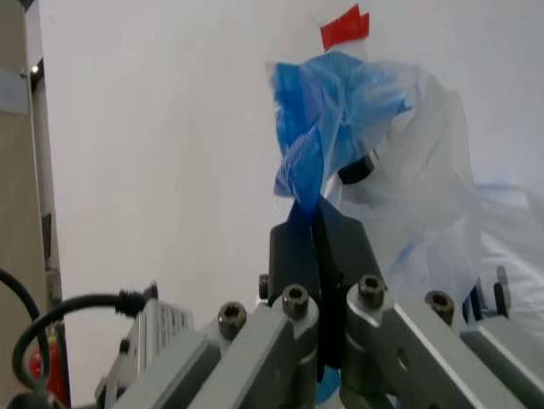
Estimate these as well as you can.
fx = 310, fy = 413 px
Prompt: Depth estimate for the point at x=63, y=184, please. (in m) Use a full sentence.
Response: The camera sees the point at x=63, y=184 at a depth of 0.756 m.

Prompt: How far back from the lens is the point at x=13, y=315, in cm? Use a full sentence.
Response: The camera is separated from the point at x=13, y=315 by 166.7 cm.

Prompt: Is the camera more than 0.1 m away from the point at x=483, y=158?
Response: yes

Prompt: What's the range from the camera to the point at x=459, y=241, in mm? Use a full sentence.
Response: In this image, the depth of the point at x=459, y=241 is roughly 262 mm.

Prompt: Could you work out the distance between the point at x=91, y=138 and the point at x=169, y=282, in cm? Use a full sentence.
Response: The point at x=169, y=282 lies at a distance from the point at x=91, y=138 of about 32.6 cm.

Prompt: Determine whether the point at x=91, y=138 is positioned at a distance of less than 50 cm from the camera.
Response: no

